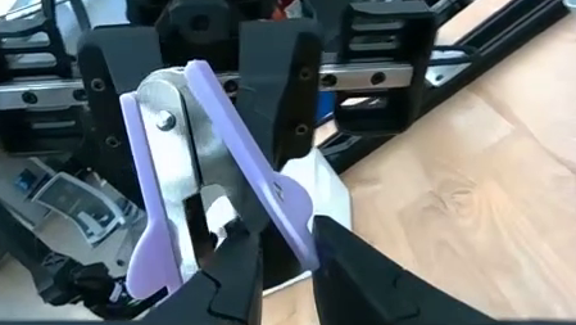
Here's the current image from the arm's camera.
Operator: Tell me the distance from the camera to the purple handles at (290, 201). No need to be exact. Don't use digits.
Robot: Ten centimetres.
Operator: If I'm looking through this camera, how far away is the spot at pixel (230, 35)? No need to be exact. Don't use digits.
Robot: Sixteen centimetres.
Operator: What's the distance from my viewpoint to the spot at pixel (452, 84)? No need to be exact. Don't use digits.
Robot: Fifty-two centimetres.
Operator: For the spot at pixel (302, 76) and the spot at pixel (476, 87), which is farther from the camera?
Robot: The spot at pixel (476, 87).
